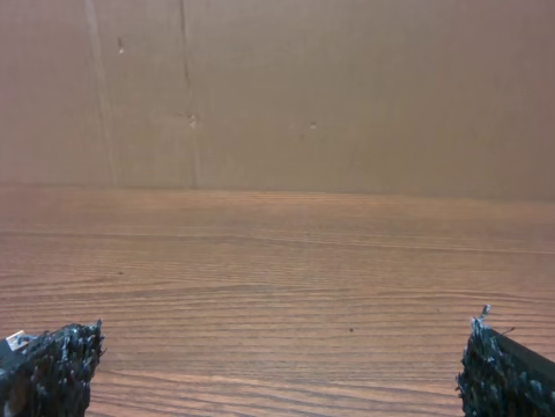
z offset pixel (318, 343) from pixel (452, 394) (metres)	0.048
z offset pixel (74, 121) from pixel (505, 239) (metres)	0.123
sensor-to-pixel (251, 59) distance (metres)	0.552
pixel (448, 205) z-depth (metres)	0.583
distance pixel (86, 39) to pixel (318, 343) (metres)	0.540
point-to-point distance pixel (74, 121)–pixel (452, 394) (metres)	0.638
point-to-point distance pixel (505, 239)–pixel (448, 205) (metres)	0.109
